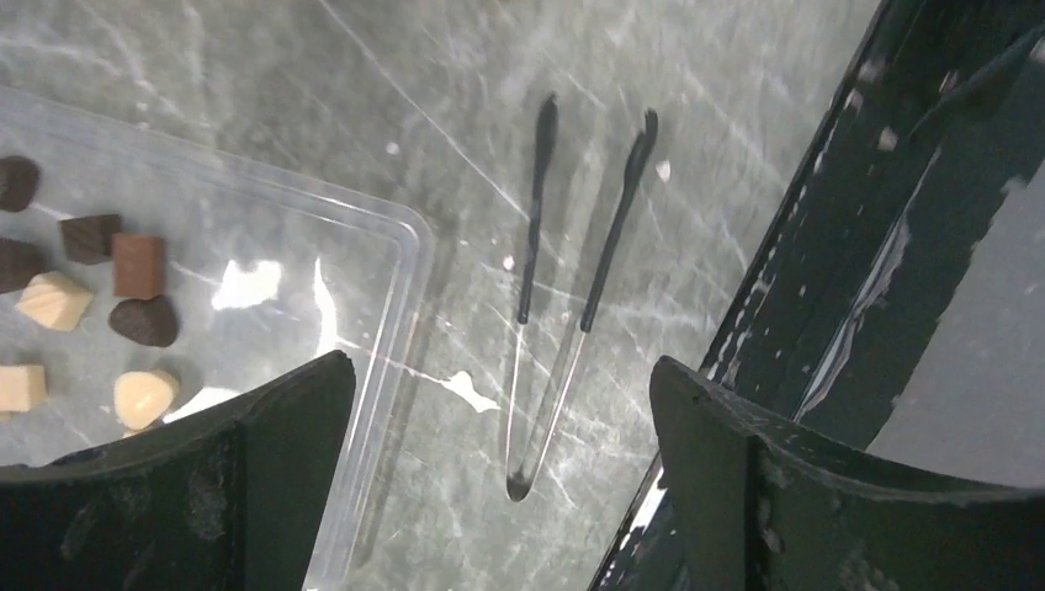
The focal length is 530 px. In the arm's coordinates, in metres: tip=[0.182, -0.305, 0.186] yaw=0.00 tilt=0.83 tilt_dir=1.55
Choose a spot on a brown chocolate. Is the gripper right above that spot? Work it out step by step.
Brown chocolate: pixel (139, 270)
Spot straight below the gripper: (504, 311)
Offset right in the picture: about -0.205 m
Offset up in the picture: about 0.023 m
Picture right, in the arm's axes = (cos(yaw), sin(yaw)) = (cos(0.00), sin(0.00)) = (1.000, 0.000)
Picture up, in the arm's axes = (-sin(yaw), cos(yaw)) = (0.000, 1.000)
Move = offset right * picture right + offset up * picture up = -0.205 * (1.000, 0.000) + 0.023 * (0.000, 1.000) = (-0.205, 0.023) m
Target = tip + move = (0.182, -0.305) + (-0.205, 0.023) = (-0.023, -0.282) m
Length of the move = sqrt((-0.205)^2 + 0.023^2) = 0.206 m
Lined up (within 0.02 m)? 0.206 >= 0.02, so no
